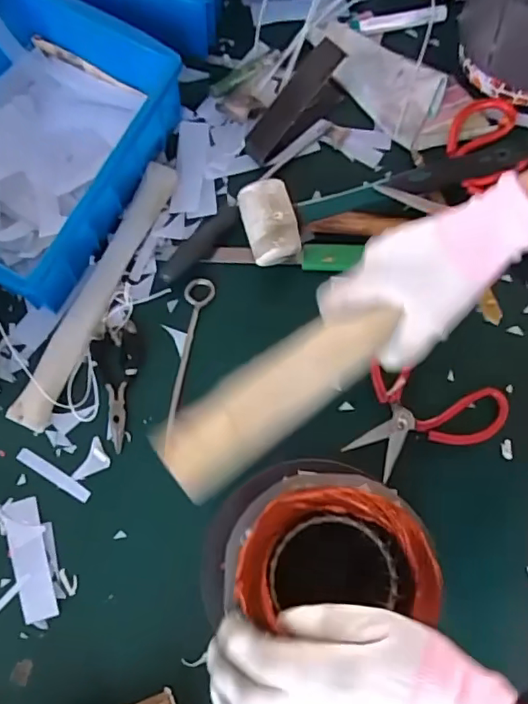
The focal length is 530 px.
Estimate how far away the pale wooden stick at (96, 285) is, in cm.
53.4
